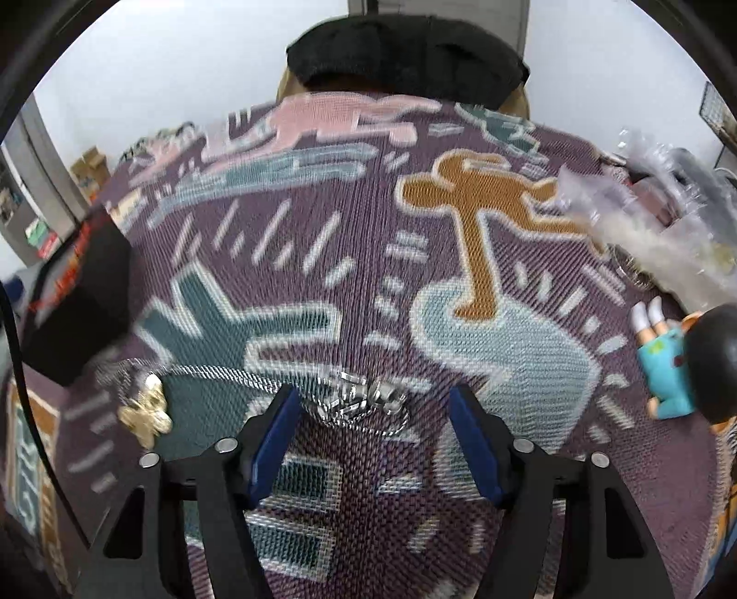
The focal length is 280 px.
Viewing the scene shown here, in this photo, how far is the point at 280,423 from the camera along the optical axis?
91 mm

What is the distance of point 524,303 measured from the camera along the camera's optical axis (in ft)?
0.48

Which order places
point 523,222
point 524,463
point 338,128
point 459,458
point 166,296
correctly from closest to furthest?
point 524,463, point 459,458, point 166,296, point 523,222, point 338,128

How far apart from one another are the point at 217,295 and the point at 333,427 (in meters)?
0.11

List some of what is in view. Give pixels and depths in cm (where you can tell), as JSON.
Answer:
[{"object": "silver chain necklace", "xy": [355, 396]}, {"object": "counter", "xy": [369, 231], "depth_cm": 18.0}]

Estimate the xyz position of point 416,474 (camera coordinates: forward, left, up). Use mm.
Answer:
(107, -19, -67)

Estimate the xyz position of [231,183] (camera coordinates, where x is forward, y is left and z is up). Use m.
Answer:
(0.228, 0.136, 0.130)

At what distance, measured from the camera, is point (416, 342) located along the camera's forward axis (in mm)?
138

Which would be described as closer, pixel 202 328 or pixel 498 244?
pixel 202 328

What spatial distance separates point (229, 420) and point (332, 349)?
0.06 metres

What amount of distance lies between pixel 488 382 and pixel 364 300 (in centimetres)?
7.6

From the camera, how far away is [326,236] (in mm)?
179

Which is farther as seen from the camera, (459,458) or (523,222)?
(523,222)

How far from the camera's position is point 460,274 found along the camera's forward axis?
0.520 feet

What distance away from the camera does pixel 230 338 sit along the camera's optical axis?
144 millimetres

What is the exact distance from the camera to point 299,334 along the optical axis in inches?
5.65

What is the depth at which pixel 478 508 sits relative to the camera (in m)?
0.10

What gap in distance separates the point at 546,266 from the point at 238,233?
218mm
